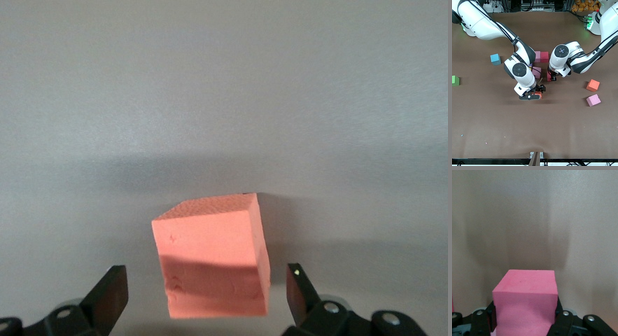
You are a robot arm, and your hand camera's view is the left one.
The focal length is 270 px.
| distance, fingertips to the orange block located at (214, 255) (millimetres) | 16 |
